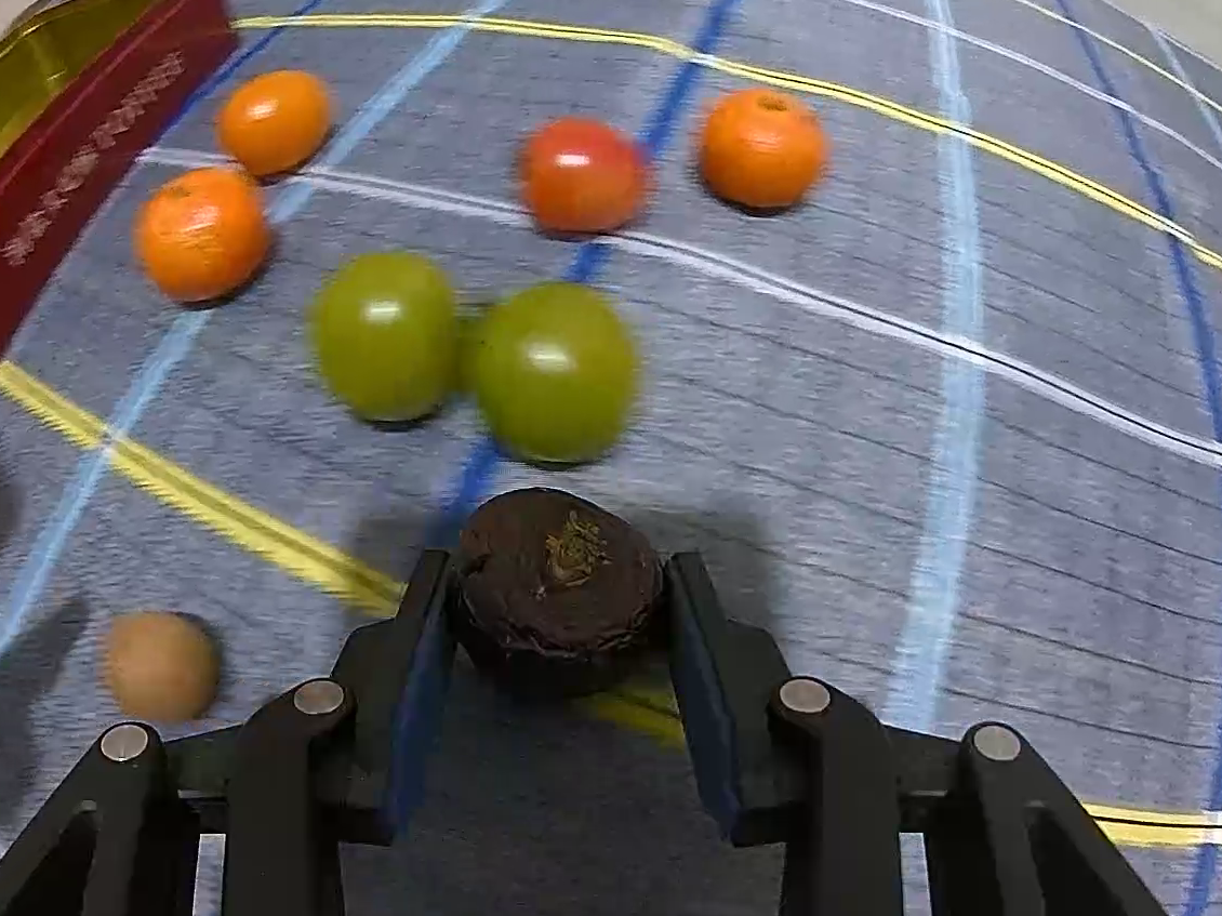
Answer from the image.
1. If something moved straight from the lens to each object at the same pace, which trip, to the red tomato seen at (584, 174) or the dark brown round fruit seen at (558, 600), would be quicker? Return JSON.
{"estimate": "the dark brown round fruit"}
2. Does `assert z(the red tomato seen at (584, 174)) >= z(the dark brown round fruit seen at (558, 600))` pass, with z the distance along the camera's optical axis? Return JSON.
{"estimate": "yes"}
